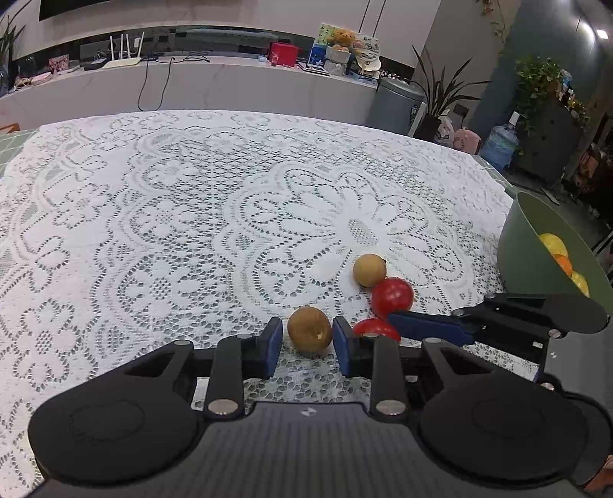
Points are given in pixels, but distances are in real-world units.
Q: I'm wondering how far the point at 130,115 is from the point at 277,223.
A: Roughly 33.8 centimeters
Q: Compare the point at 277,223 with the point at 405,131: which one is closer to the camera?
A: The point at 277,223
Q: In this image, is the point at 137,204 over 10 centimeters away from the camera? (Y/N)
A: Y
Q: How far does the point at 348,242 lie from the point of view of this shot?
A: Roughly 25.2 centimeters
